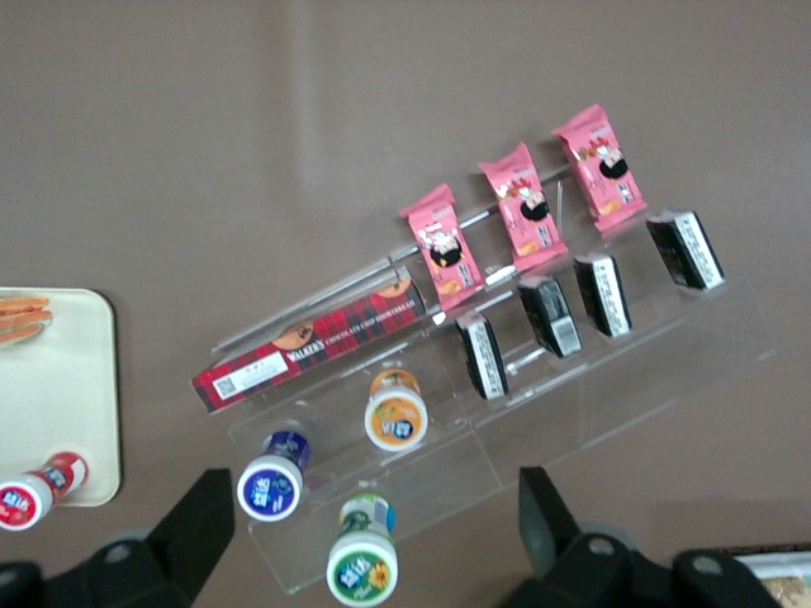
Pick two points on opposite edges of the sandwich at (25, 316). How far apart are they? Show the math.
True size ~ 4.7 cm
Endpoints: (25, 297), (27, 338)
Size in the image = sqrt((27 - 25)**2 + (338 - 297)**2) = 41 px
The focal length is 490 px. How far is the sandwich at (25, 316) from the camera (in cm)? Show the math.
Depth = focal length * true size / size in the image = 490 * 4.7 / 41 = 56.2 cm
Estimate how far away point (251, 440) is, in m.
0.582
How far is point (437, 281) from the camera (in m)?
0.517
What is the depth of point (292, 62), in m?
0.550
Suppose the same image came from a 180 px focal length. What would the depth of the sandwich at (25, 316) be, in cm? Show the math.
Depth = focal length * true size / size in the image = 180 * 4.7 / 41 = 20.6 cm
